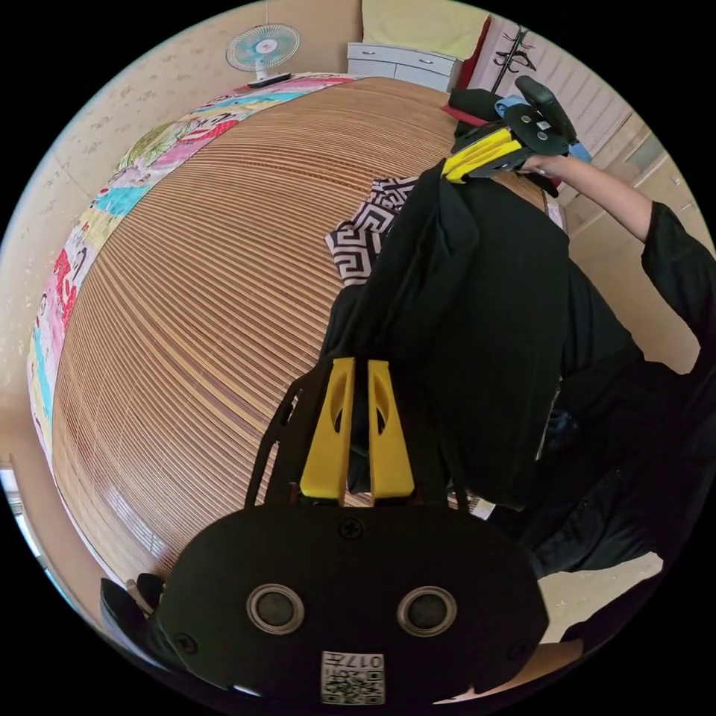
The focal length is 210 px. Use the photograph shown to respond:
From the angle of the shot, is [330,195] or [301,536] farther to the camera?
[330,195]

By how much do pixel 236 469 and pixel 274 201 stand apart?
14.51 inches

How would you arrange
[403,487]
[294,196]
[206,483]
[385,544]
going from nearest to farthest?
[385,544] < [403,487] < [206,483] < [294,196]

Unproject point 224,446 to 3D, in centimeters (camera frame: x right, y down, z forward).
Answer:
(-14.7, 8.8, 18.9)

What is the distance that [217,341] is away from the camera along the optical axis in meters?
0.208

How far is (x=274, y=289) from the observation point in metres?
0.221

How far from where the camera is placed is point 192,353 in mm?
204

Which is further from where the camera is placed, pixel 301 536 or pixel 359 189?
pixel 359 189

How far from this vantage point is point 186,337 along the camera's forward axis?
207mm

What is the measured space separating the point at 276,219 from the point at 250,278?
0.341ft

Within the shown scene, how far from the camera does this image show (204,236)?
9.13 inches

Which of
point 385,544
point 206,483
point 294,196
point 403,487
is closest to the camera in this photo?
point 385,544

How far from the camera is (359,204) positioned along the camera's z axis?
0.254 metres

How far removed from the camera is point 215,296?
0.715 ft

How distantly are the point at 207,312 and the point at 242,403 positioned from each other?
0.405 feet

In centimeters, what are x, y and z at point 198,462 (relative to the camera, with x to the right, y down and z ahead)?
(-18.7, 11.3, 18.3)

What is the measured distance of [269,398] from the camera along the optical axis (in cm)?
20.1

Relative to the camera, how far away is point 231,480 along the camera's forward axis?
183 mm

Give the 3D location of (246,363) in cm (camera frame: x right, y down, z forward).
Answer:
(-12.2, -0.1, 20.6)

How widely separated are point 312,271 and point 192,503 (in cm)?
32.2

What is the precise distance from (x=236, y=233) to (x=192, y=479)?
13.02 inches

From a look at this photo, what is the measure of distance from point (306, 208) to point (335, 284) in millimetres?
147
